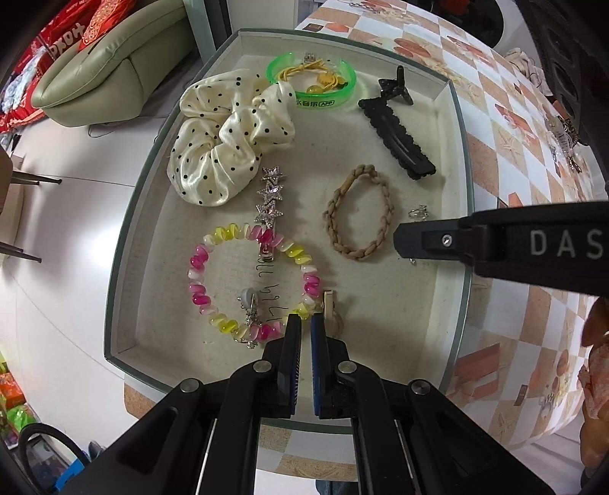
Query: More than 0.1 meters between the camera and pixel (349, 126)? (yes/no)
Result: Yes.
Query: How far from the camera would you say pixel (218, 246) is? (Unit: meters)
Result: 0.141 meters.
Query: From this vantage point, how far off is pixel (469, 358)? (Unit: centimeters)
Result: 15.1 centimeters.
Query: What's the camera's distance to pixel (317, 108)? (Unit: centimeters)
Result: 16.0 centimeters.
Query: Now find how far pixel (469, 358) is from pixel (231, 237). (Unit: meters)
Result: 0.209 meters.
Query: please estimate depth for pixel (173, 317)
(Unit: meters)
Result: 0.136 meters.
